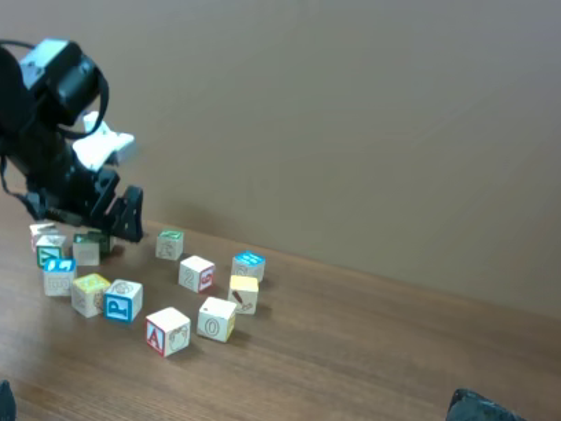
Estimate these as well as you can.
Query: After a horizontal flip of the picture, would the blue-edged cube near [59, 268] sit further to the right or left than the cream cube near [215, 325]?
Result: right
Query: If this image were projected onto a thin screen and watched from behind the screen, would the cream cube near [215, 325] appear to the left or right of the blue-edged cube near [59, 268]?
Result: left
